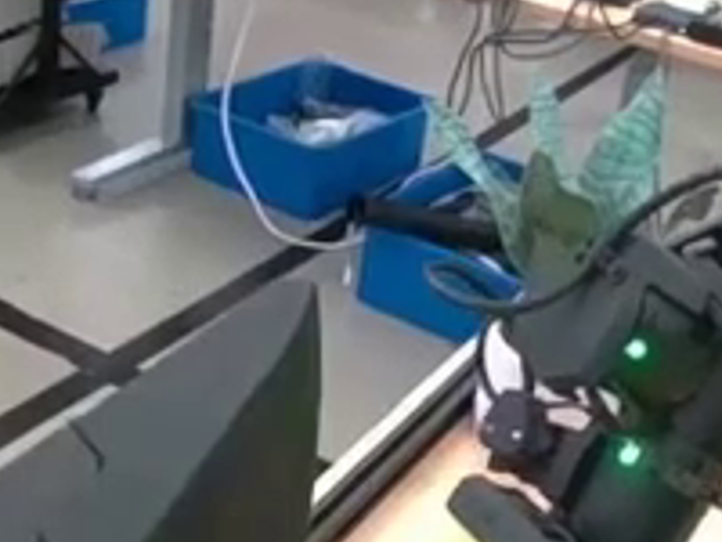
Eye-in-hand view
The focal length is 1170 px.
I'd like the distance from the camera to pixel (427, 211). Use meters.
2.60
Given pixel (528, 1) and pixel (474, 243), return the one farther from the camera.
pixel (474, 243)
From this vantage point, how far off is pixel (110, 66)? Use meters.
3.67
Find the real distance, not the image one, between pixel (279, 164) and pixel (427, 211). Use meters.
0.48
How far off is pixel (279, 164) from whoever took this picture? Use meters.
2.91
Using depth, how far is pixel (16, 298) from pixel (63, 395)? Use meters.
0.36
What's the depth of pixel (63, 395) in this frame? Use meters.
2.25
Estimate the true distance between pixel (474, 243) and pixel (528, 1). Use meters.
0.59
